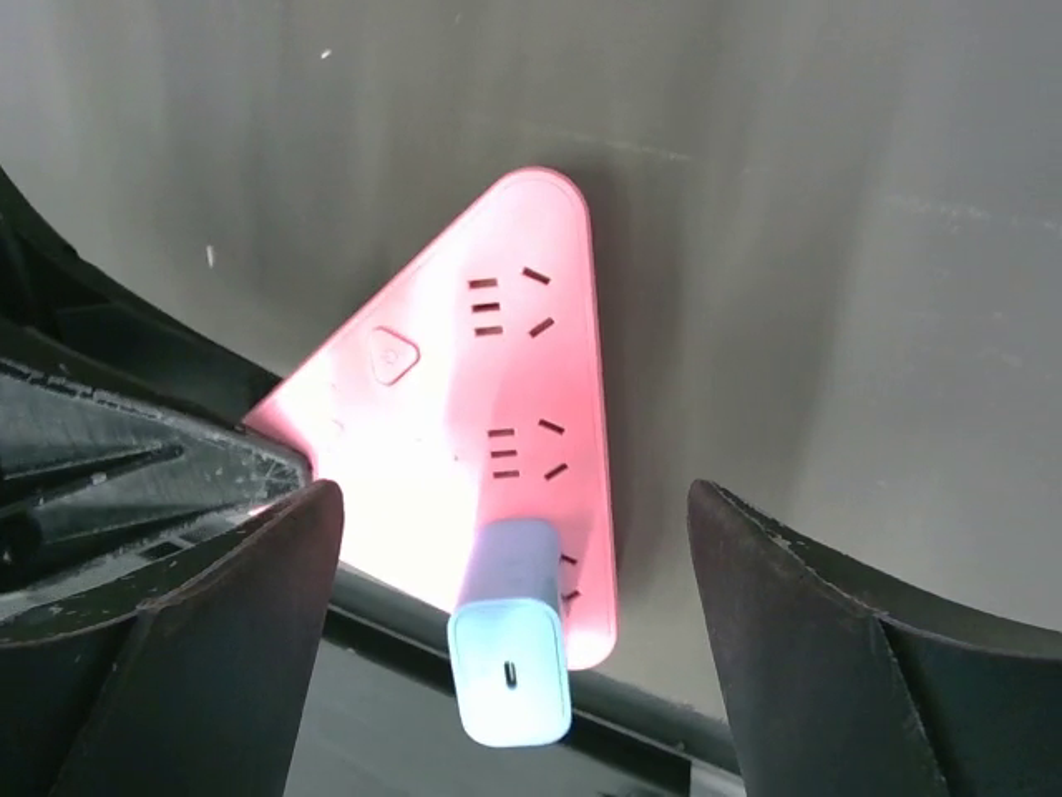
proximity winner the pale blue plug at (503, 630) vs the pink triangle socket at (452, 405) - the pale blue plug
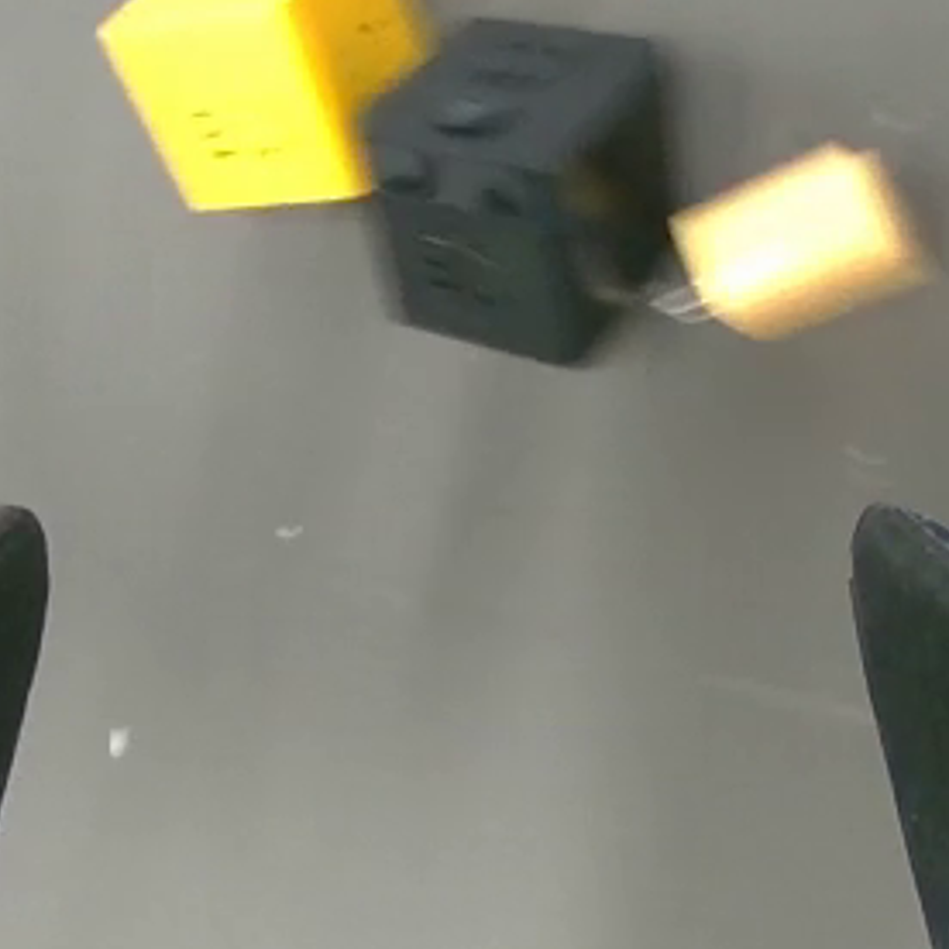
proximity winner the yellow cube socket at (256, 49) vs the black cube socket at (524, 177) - the black cube socket
